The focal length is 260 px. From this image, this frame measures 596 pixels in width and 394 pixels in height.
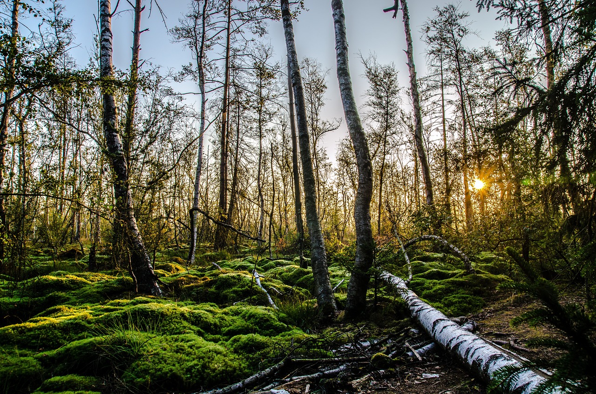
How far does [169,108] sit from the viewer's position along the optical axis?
8.22 metres

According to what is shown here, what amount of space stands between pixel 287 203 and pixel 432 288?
18.3 metres

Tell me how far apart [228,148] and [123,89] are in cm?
980

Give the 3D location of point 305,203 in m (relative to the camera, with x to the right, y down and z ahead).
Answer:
(0.13, 0.11, 4.86)

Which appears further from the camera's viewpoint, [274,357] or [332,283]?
[332,283]

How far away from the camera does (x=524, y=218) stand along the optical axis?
4.85 metres

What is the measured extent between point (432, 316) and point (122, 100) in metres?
8.18

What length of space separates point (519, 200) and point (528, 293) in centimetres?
500

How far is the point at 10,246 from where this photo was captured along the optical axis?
2.96 m

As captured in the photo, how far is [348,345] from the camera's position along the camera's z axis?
318 cm

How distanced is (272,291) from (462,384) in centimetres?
369

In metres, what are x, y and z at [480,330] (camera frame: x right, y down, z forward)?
(2.32, 1.69, 3.33)

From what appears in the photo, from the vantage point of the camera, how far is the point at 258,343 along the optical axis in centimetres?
299

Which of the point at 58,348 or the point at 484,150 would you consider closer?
the point at 58,348

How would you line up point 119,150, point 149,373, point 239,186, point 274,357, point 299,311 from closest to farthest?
point 149,373, point 274,357, point 299,311, point 119,150, point 239,186

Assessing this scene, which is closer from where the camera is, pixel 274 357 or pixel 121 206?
pixel 274 357

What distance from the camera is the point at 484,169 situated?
328 cm

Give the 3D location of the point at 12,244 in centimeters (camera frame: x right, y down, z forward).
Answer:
(-323, 54, 297)

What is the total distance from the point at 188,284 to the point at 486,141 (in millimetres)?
5670

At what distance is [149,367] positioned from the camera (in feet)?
7.72

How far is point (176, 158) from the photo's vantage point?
1702 cm

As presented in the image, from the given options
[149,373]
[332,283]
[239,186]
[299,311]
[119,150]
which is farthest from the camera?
[239,186]

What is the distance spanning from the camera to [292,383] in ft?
7.84
